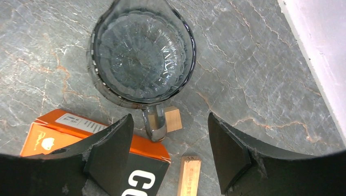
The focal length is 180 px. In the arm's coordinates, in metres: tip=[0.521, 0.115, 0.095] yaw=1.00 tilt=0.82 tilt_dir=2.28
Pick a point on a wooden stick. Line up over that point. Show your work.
Wooden stick: at (188, 177)
Going straight down, the gripper lands at: (151, 104)
Error right in the image: about 0.047 m
Error up in the image: about -0.102 m
Image right, in the arm's axes = (cos(yaw), sin(yaw)) = (cos(1.00), sin(1.00)) = (0.540, 0.841)
Image up, in the arm's axes = (-sin(yaw), cos(yaw)) = (-0.841, 0.540)
Move = error right * image right + error up * image up = 0.047 * (0.540, 0.841) + (-0.102) * (-0.841, 0.540) = (0.111, -0.016) m
New position = tip + move = (0.521, 0.115) + (0.111, -0.016) = (0.632, 0.099) m
Distance to move = sqrt(0.111^2 + (-0.016)^2) = 0.112 m
Lined up before moving (within 0.02 m)? 0.112 >= 0.02, so no
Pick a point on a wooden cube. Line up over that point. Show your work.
Wooden cube: at (173, 118)
Going straight down, the gripper lands at: (151, 104)
Error right in the image: about 0.021 m
Error up in the image: about -0.015 m
Image right, in the arm's axes = (cos(yaw), sin(yaw)) = (cos(1.00), sin(1.00)) = (0.540, 0.841)
Image up, in the arm's axes = (-sin(yaw), cos(yaw)) = (-0.841, 0.540)
Move = error right * image right + error up * image up = 0.021 * (0.540, 0.841) + (-0.015) * (-0.841, 0.540) = (0.024, 0.010) m
New position = tip + move = (0.521, 0.115) + (0.024, 0.010) = (0.545, 0.125) m
Distance to move = sqrt(0.024^2 + 0.010^2) = 0.026 m
Lined up before moving (within 0.02 m)? 0.026 >= 0.02, so no
